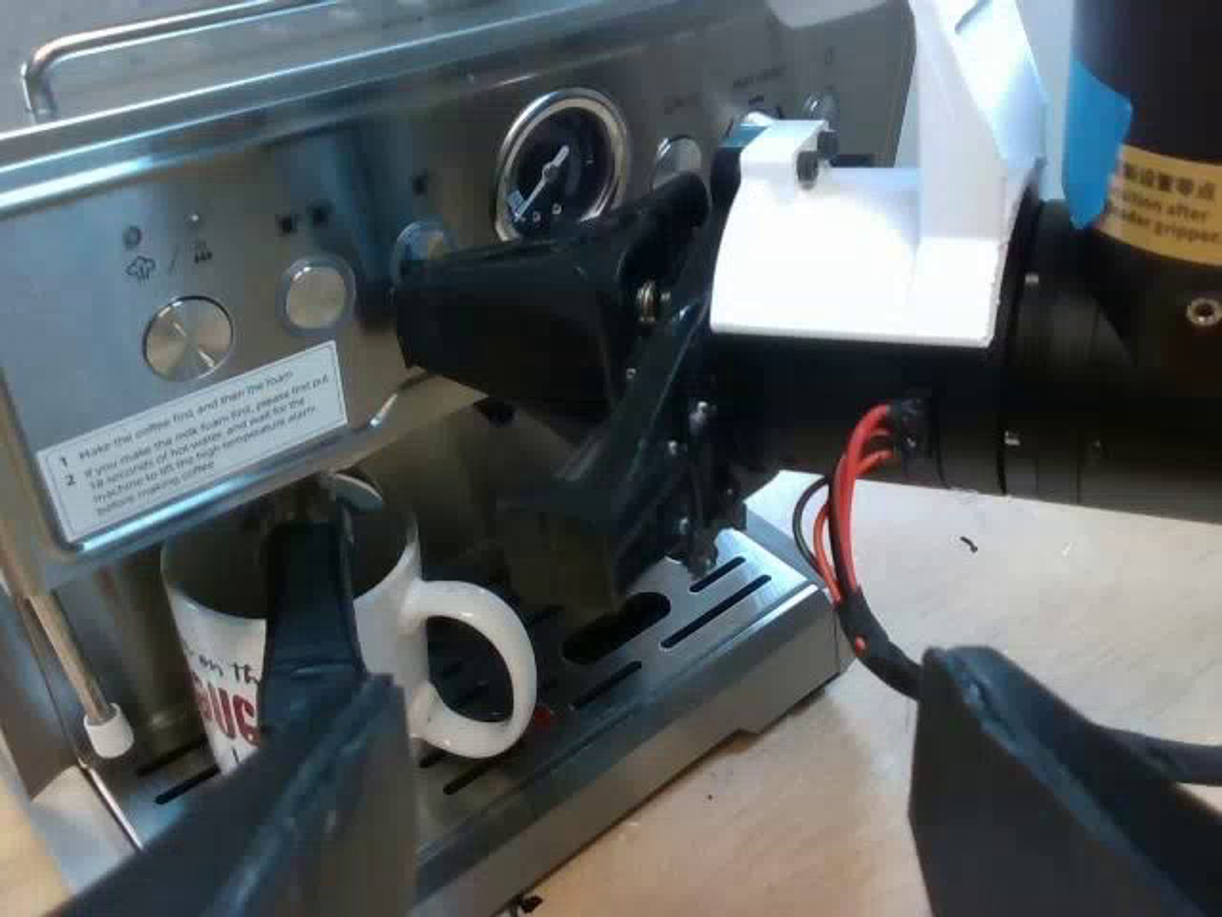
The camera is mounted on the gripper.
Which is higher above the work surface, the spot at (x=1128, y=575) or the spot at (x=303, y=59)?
The spot at (x=303, y=59).
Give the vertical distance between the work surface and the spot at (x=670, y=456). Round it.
About 28cm.
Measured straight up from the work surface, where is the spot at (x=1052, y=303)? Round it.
About 32cm.
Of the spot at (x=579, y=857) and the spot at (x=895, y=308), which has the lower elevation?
The spot at (x=579, y=857).
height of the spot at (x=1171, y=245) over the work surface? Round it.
About 34cm.
